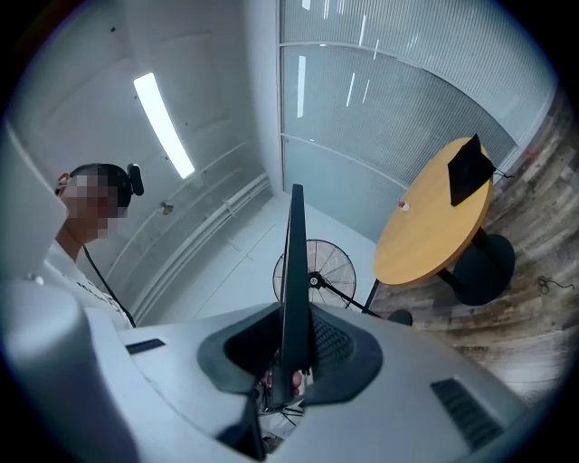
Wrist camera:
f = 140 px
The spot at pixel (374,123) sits 99.5 cm from the camera.
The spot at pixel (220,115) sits 181.7 cm from the camera.
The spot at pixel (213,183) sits 244.7 cm from the camera.
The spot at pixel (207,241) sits 240.3 cm from the camera.
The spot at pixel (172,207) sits 143.7 cm from the camera.
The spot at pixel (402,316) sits 107.3 cm from the camera.
